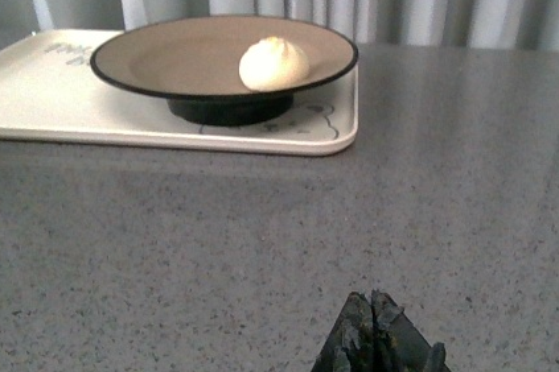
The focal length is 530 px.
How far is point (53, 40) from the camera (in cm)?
64.4
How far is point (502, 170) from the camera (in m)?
0.388
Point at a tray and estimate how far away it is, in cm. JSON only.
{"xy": [36, 90], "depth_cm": 50.9}
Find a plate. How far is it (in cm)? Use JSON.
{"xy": [183, 62], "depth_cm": 49.8}
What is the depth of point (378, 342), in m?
0.082
